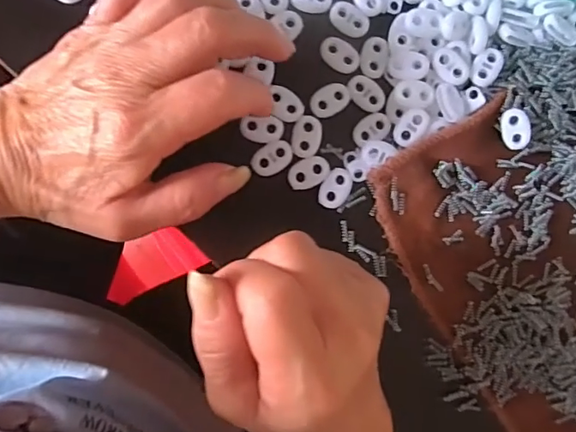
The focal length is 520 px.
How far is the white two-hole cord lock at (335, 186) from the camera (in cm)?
28.4
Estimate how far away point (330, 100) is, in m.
0.282
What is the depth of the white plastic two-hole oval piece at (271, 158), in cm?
27.8
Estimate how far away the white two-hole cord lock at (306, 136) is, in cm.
28.1
